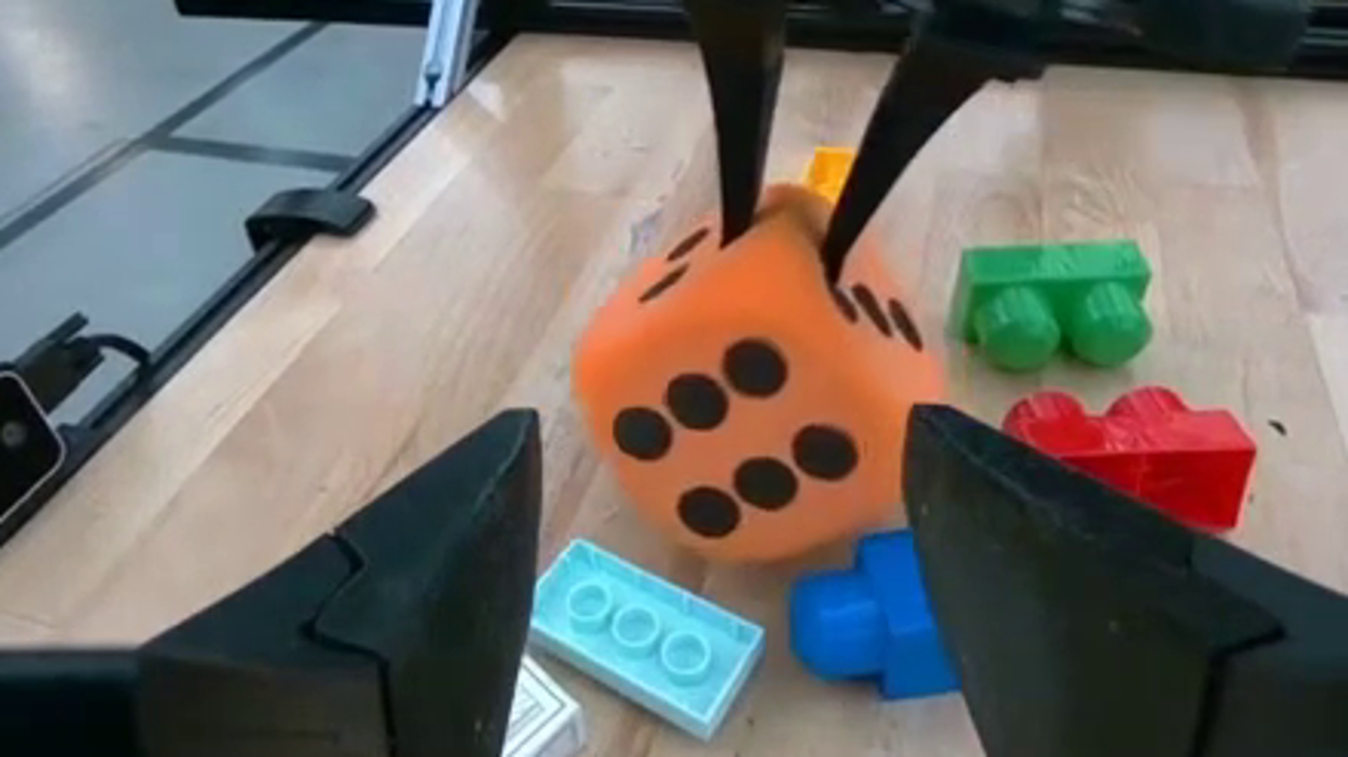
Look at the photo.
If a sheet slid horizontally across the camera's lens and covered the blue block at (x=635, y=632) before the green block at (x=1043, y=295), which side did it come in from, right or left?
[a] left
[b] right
a

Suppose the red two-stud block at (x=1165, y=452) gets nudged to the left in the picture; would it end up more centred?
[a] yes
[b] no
a

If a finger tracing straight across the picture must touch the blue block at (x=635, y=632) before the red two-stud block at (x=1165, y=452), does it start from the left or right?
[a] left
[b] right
a

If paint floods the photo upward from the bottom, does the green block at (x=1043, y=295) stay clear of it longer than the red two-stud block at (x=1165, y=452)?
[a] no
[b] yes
b

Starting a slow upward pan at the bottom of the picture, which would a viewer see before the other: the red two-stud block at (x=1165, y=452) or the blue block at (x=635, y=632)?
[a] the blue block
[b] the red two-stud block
a

